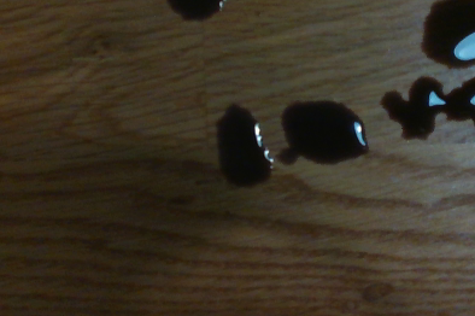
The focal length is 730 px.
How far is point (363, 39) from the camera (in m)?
0.225
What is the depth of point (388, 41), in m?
0.225
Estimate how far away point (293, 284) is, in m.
0.221
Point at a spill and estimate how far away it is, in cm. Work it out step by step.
Location: (322, 129)
Edge pixels: (285, 134), (365, 129)
Span in pixels = √((365 - 285)² + (134 - 129)²) = 80 px
True span ≈ 2.4 cm
Depth = focal length × true span / span in pixels = 730 × 2.4 / 80 = 21.9 cm
